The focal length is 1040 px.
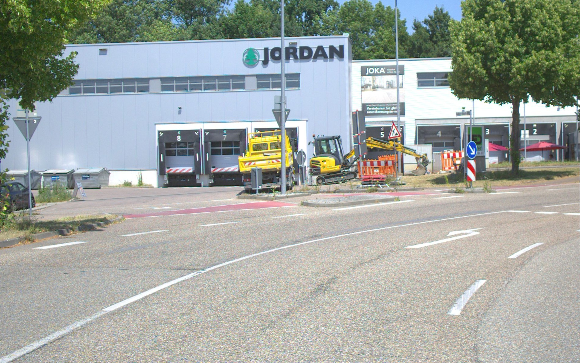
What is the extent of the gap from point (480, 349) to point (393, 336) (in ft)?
2.82

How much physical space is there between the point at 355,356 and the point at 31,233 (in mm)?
11856

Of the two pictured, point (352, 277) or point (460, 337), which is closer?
point (460, 337)

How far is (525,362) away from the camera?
7.79 meters

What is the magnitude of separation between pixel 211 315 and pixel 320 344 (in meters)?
1.88

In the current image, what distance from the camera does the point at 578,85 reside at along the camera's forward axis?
4464 centimetres

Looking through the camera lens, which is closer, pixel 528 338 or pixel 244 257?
pixel 528 338

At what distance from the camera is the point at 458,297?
11247mm

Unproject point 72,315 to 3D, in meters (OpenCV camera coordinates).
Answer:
(-2.11, 1.34, 10.12)

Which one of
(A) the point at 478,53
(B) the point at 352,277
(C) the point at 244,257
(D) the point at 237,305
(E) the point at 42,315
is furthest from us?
(A) the point at 478,53

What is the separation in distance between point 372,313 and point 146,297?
8.75ft

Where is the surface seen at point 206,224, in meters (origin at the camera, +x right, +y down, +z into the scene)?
(-1.79, 1.02, 22.74)

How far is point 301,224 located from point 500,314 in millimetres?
12638

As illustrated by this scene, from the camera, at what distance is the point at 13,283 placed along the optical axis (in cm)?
1247

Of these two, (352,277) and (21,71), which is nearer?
(352,277)

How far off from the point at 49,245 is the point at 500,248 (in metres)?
7.63

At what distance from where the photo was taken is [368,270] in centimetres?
1387

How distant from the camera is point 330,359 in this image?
25.7 feet

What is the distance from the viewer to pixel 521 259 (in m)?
15.4

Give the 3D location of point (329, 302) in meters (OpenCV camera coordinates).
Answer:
(0.43, 1.30, 10.82)

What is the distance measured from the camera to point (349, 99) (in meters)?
79.4

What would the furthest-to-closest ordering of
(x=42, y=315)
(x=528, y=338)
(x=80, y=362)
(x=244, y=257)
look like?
(x=244, y=257), (x=42, y=315), (x=528, y=338), (x=80, y=362)

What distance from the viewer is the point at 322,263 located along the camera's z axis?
14.9 meters
